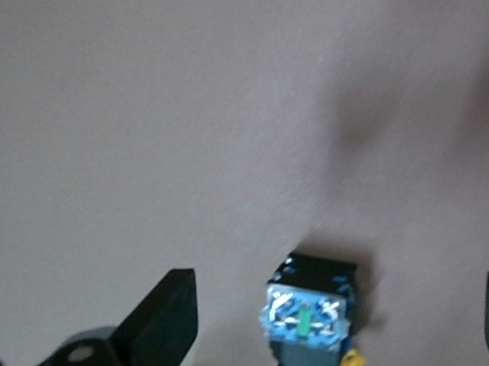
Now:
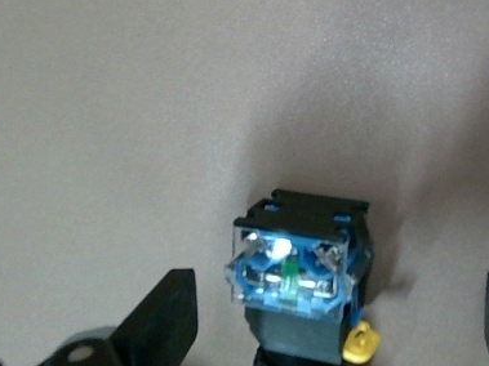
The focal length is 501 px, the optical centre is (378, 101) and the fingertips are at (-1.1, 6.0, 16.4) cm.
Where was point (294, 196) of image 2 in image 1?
[304, 259]
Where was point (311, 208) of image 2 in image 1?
[317, 270]
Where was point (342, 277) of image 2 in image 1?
[341, 321]
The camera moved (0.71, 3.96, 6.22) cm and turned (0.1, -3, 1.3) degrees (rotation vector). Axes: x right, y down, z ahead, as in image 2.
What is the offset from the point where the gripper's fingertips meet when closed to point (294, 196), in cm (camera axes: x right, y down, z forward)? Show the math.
Same point in image 1: (304, 259)
Lens distortion: small
With the camera's turn undone = (304, 259) rotated by (-0.1, 3, -1.3) degrees = (334, 260)
Shift in y = 260 - 196 = 64 px
Pixels from centre = 260 - 101 = 159 px
Depth = (focal length × move down - pixels from centre × move ahead) / shift = (501 × 3.96 - 159 × 6.22) / 64 = (1983.96 - 988.98) / 64 = 994.98 / 64 = 15.5 cm
Right of the camera = (x - centre x) × depth / focal length = (294 - 378) × 15.5 / 501 = -2.6 cm
Down from the camera = (y - centre y) × depth / focal length = (196 - 101) × 15.5 / 501 = 2.9 cm
From the fingertips = (right, down, depth) - fingertips = (-2.6, 2.9, 15.5) - (-1.1, 6.0, 16.4) = (-1.5, -3.1, -0.9) cm
If I closed now, would that point be between the fingertips? no
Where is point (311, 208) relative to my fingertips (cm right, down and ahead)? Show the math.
Same point in image 1: (317, 270)
Lens distortion: small
With the camera's turn undone = (317, 270) rotated by (-0.1, 3, -1.3) degrees = (347, 271)
Shift in y = 271 - 208 = 63 px
Pixels from centre = 271 - 101 = 170 px
Depth = (focal length × move down - pixels from centre × move ahead) / shift = (501 × 3.96 - 170 × 6.22) / 63 = (1983.96 - 1057.4) / 63 = 926.56 / 63 = 14.7 cm
Right of the camera = (x - centre x) × depth / focal length = (311 - 378) × 14.7 / 501 = -2.0 cm
Down from the camera = (y - centre y) × depth / focal length = (208 - 101) × 14.7 / 501 = 3.1 cm
From the fingertips = (right, down, depth) - fingertips = (-2.0, 3.1, 14.7) - (-1.1, 6.0, 16.4) = (-0.9, -2.9, -1.7) cm
If I closed now, would that point be between the fingertips? no
